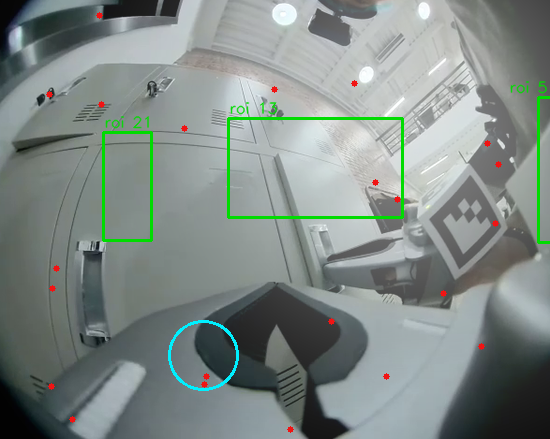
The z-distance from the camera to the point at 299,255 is 19.0 centimetres.
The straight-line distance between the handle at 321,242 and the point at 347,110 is 547.4 centimetres.
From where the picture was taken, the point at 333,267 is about 16.6 centimetres away.
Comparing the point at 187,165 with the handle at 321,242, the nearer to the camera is the point at 187,165.
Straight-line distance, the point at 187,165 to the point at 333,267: 23.3 centimetres.
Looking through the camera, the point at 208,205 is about 15.9 centimetres away.
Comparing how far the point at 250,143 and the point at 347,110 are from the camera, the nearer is the point at 250,143.
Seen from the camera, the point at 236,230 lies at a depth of 16.4 centimetres.
